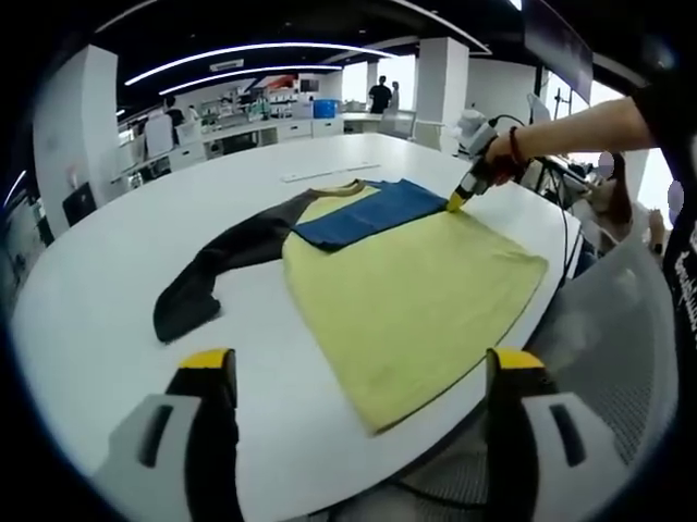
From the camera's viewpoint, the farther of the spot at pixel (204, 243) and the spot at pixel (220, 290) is the spot at pixel (204, 243).
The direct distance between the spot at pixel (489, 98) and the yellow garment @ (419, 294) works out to 558.4 cm.
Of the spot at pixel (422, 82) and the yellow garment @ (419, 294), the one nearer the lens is the yellow garment @ (419, 294).
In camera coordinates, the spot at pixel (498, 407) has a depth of 6.5 cm.
